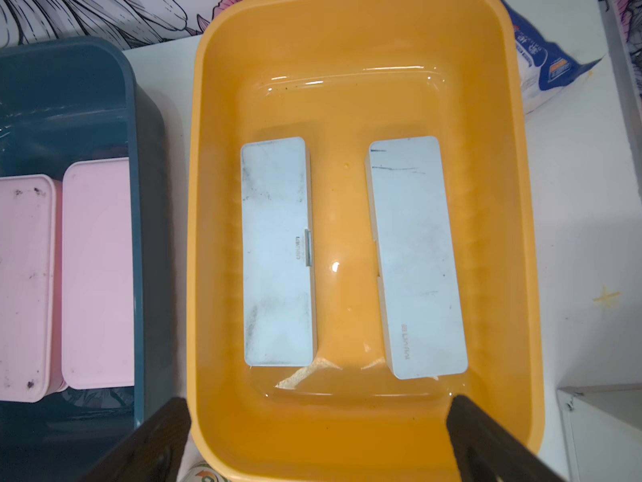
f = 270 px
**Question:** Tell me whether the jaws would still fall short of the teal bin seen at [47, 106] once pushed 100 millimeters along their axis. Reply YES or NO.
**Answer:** YES.

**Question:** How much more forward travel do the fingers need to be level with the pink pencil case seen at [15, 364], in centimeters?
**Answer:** 12.3 centimeters more.

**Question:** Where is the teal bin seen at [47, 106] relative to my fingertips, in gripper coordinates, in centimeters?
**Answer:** Move 30.1 centimeters left, 8.9 centimeters up and 26.8 centimeters forward.

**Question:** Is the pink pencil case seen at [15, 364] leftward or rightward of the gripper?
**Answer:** Left, judging by the image.

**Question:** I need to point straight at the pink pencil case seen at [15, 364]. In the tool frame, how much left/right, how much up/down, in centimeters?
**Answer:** Shift 29.5 centimeters left and 11.9 centimeters down.

